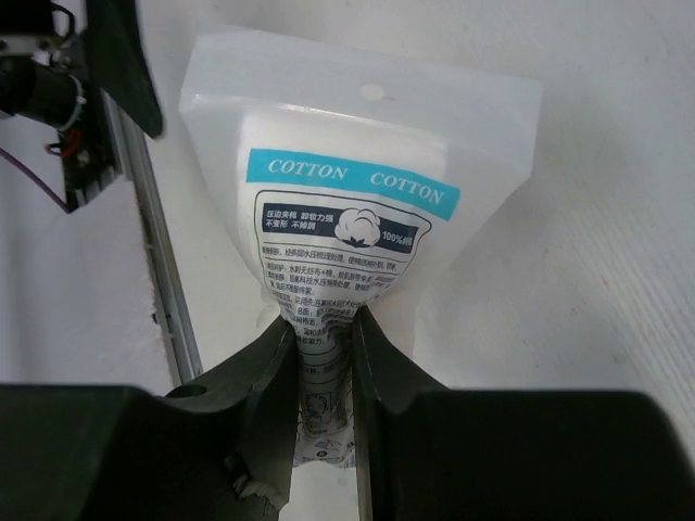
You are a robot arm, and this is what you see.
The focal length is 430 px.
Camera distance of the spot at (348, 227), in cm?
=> 11.7 centimeters
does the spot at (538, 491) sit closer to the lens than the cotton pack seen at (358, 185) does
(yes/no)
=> Yes
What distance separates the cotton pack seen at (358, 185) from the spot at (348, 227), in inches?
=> 0.5 inches
